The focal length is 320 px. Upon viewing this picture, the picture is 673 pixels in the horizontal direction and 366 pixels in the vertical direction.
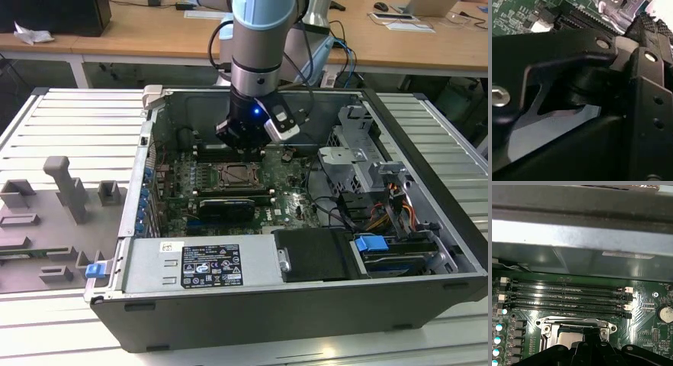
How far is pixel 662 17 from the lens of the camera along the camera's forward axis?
164 mm

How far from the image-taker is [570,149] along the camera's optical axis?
0.074m

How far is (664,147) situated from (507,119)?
0.036m

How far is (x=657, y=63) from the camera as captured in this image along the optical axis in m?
0.116

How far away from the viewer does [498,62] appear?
0.083m

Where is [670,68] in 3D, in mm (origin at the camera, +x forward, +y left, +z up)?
(123, -34, 8)

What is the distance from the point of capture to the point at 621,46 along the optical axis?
124mm

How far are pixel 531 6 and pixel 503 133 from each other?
0.124 m

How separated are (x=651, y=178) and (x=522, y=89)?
0.118ft

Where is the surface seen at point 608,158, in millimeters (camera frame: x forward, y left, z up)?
(76, -6, -15)

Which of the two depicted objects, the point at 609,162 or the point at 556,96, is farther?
the point at 556,96

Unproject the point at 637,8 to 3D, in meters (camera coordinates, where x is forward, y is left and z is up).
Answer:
(0.164, -0.029, 0.043)

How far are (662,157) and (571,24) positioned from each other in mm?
124

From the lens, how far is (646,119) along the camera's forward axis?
82mm

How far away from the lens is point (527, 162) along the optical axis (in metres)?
0.069

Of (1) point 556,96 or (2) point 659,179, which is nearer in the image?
(2) point 659,179

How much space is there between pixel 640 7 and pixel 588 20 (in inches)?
1.25

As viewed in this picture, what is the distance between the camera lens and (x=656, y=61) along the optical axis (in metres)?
0.118

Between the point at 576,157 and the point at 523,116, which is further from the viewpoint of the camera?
the point at 523,116

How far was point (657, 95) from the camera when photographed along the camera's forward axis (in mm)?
93
